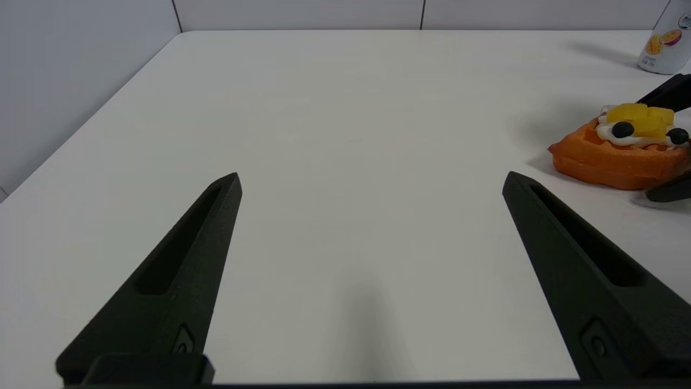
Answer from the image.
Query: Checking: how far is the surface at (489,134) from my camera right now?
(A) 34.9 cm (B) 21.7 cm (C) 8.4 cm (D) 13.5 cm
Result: (A) 34.9 cm
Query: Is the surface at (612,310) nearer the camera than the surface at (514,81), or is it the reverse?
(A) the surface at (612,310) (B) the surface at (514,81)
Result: (A) the surface at (612,310)
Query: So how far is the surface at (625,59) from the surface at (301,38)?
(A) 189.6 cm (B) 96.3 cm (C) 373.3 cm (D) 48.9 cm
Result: (D) 48.9 cm
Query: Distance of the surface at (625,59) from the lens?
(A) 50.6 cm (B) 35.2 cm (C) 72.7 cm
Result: (A) 50.6 cm
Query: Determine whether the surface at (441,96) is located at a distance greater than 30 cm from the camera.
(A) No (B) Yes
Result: (B) Yes
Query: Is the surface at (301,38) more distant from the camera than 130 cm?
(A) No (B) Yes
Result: (A) No
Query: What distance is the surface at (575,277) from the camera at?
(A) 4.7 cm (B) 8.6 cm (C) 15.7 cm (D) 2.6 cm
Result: (B) 8.6 cm
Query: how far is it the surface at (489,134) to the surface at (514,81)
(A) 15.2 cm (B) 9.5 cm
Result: (A) 15.2 cm
